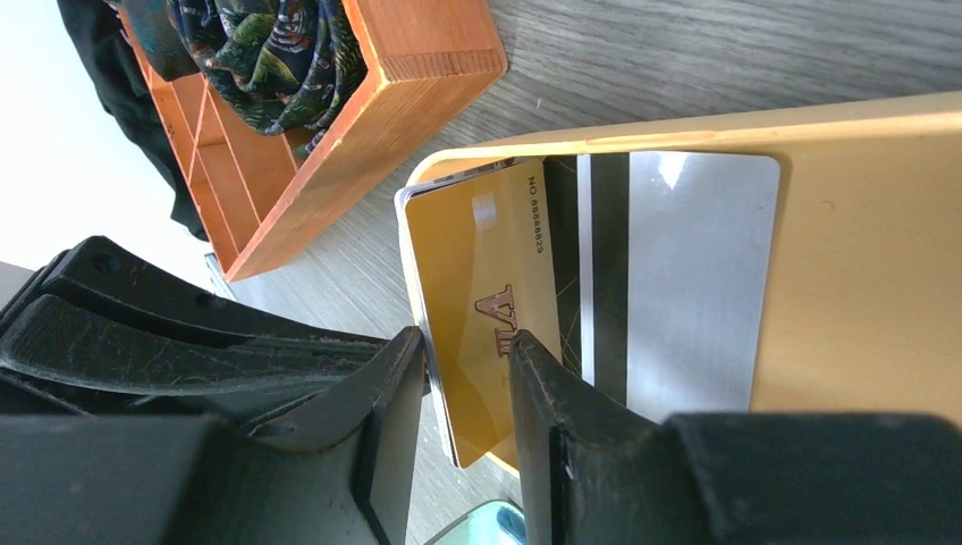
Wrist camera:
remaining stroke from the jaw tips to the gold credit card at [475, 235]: 0.5 inches
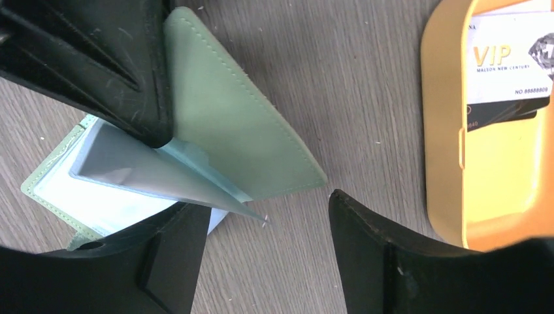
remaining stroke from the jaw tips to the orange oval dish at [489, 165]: 2.0 inches
